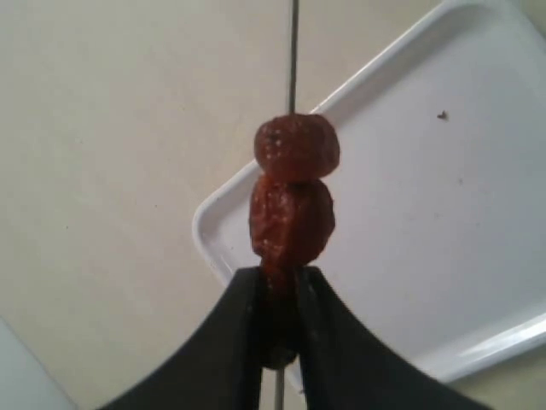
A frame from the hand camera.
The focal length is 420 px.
- Measured from the camera, is the surface at (174, 377) farther than the surface at (401, 343)? (Y/N)
- N
- Which is at a greater distance from the camera, the surface at (426, 133) or the surface at (150, 33)? Tell me briefly.
- I'd go with the surface at (150, 33).
- Looking at this photo, what's the depth of the surface at (398, 295), in inches? Tell me briefly.
- 11.2 in from the camera.
- Next: the surface at (479, 202) or the surface at (191, 236), which is closer to the camera? Tell me briefly.
- The surface at (479, 202), I think.
